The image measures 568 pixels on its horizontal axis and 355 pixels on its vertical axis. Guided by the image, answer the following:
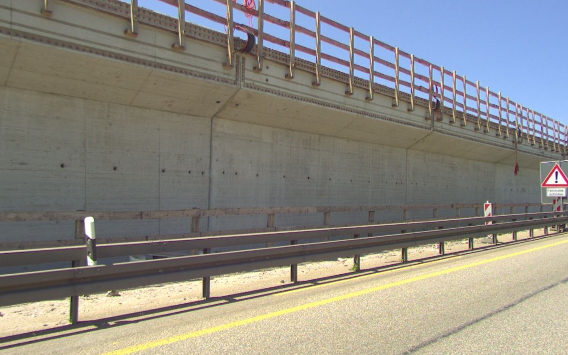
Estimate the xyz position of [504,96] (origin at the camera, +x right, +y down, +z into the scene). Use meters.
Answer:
(10.69, -3.77, 23.37)

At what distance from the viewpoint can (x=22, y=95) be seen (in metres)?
7.76

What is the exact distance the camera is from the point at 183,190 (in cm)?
1036

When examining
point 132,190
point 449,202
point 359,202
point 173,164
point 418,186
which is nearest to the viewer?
point 132,190

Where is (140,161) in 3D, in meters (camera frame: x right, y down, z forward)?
(-3.20, -0.35, 9.55)

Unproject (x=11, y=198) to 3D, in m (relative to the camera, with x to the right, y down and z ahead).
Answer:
(-4.98, 0.37, 7.53)

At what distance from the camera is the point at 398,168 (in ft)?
58.7

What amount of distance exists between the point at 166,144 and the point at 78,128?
208 centimetres

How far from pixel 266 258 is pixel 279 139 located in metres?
6.36

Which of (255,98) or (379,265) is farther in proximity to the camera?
(255,98)

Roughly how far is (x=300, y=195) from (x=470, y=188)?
1277 centimetres

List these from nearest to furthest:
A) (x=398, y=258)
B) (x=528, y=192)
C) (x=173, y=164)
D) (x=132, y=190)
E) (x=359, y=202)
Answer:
(x=132, y=190) < (x=173, y=164) < (x=398, y=258) < (x=359, y=202) < (x=528, y=192)

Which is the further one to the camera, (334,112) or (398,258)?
(334,112)

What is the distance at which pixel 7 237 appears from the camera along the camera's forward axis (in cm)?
746

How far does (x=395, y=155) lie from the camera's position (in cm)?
1780

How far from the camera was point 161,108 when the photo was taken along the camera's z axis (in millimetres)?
9967

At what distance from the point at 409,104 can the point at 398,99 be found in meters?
1.06

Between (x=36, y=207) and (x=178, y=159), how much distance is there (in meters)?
3.41

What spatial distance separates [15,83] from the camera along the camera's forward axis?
301 inches

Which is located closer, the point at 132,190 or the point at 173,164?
the point at 132,190

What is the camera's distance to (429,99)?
58.0ft

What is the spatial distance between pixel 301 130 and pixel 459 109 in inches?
363

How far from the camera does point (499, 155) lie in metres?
25.0
